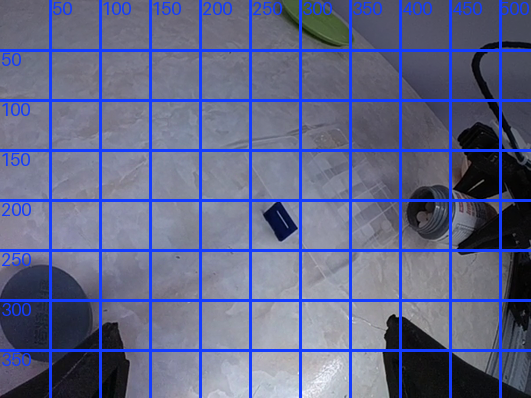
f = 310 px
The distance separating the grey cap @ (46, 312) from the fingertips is 4 in.
